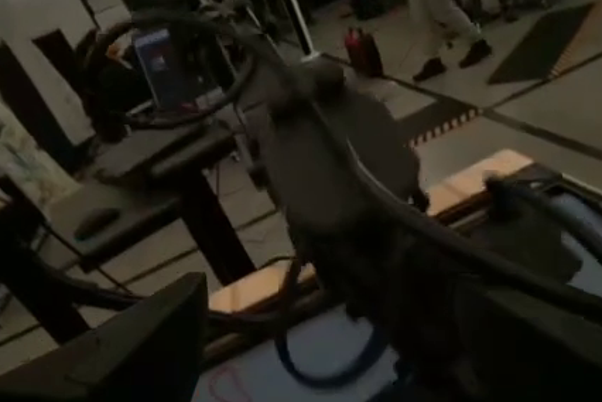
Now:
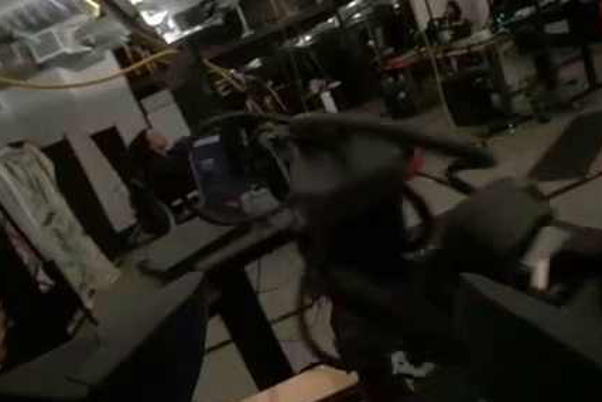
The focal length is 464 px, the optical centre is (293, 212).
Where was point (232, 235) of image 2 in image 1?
[188, 139]
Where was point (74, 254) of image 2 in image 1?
[29, 168]
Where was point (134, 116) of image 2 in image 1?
[81, 18]
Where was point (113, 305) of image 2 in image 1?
[75, 215]
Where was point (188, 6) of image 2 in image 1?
out of view
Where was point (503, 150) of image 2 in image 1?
[469, 52]
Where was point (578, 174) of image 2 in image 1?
[540, 75]
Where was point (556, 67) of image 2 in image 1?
out of view
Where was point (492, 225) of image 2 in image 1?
moved
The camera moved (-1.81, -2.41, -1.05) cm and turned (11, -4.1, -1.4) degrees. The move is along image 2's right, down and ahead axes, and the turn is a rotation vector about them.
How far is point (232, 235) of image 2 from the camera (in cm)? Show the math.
Match in image 1: (188, 139)
Lens distortion: small
With the camera's turn undone = (188, 139) rotated by (-11, 4.1, 1.4) degrees = (224, 227)
Shift in x = 224 − 232 = -8 px, too small to triangulate
Depth ≈ 125.7 cm
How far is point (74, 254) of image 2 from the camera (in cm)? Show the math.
Match in image 1: (29, 168)
Lens distortion: small
With the camera's turn undone = (29, 168) rotated by (-11, 4.1, 1.4) degrees = (72, 252)
Shift in x = 72 − 74 = -2 px, too small to triangulate
Depth ≈ 475.5 cm
